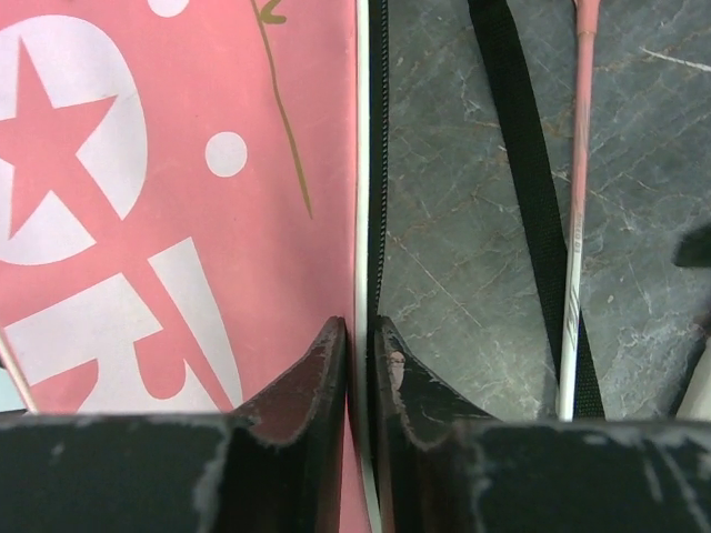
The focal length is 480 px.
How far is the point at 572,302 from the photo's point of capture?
9.44 inches

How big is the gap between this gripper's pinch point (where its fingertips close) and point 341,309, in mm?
60

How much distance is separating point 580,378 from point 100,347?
23.3 centimetres

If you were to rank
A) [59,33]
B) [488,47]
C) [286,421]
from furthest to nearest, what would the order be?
[488,47] > [59,33] > [286,421]

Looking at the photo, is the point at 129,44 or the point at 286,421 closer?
the point at 286,421

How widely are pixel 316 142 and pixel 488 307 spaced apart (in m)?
0.119

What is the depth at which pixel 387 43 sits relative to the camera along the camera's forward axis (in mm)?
238

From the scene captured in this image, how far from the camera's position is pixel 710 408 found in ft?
0.747

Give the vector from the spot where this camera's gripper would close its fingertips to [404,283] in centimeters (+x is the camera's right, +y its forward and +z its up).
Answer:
(2.4, 9.6, 1.0)

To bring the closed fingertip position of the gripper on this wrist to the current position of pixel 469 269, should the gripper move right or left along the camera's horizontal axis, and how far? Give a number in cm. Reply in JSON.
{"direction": "right", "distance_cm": 5.7}

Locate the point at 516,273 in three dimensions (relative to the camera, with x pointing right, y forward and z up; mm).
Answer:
(83, 245, -4)

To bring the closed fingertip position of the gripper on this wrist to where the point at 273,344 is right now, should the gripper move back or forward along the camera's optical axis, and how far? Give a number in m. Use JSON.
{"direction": "forward", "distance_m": 0.066}

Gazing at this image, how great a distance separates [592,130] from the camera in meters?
0.243

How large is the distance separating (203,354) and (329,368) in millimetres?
136

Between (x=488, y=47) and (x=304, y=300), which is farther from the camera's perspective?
(x=488, y=47)

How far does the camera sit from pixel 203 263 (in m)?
0.219

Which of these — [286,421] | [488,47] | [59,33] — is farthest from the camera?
[488,47]

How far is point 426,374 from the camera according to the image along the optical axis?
9.8cm

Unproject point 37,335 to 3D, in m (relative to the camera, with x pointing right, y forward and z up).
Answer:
(-0.141, 0.215, -0.031)

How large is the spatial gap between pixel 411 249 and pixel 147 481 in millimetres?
219

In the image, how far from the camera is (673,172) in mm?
244

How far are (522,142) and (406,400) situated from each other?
0.645 feet

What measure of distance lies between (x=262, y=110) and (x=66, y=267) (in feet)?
0.365

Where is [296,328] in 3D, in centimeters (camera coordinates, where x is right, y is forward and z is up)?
(-2.6, 21.4, -2.7)

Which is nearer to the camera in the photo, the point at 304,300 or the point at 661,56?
the point at 304,300

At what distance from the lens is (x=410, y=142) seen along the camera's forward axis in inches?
9.58

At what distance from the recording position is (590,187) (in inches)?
9.59
